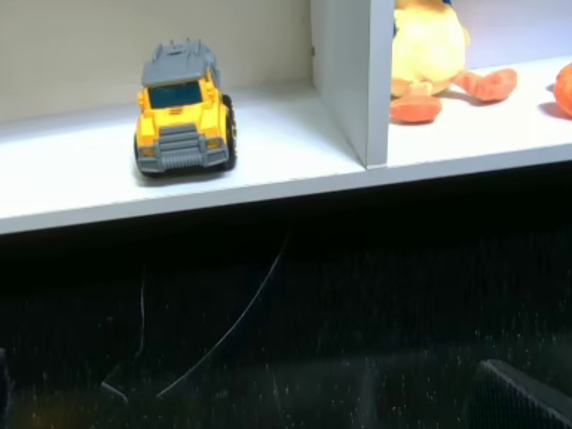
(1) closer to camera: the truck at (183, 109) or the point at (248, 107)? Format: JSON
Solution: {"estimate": "truck at (183, 109)"}
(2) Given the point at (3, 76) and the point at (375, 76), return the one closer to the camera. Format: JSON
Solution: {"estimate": "point at (375, 76)"}
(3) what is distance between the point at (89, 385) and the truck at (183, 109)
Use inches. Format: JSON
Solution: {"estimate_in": 7.1}
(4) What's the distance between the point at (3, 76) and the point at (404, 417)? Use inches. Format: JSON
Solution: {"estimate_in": 17.1}
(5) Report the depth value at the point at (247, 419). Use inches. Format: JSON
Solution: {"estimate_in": 10.2}
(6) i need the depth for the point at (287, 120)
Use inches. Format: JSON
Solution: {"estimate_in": 14.9}
